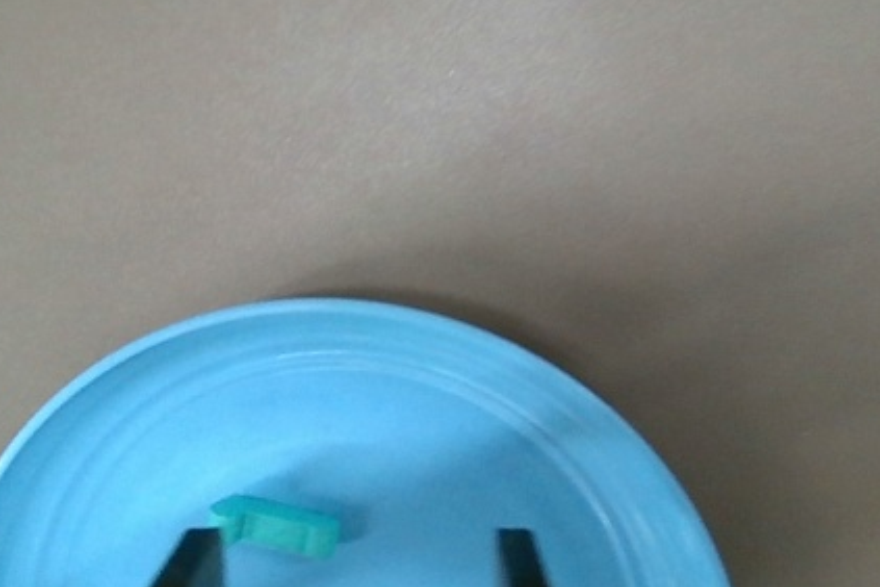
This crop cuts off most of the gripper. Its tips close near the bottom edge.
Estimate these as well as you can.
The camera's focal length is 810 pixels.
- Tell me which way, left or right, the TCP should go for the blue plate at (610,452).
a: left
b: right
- b: right
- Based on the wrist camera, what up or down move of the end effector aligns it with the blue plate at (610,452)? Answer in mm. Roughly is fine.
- up by 16 mm
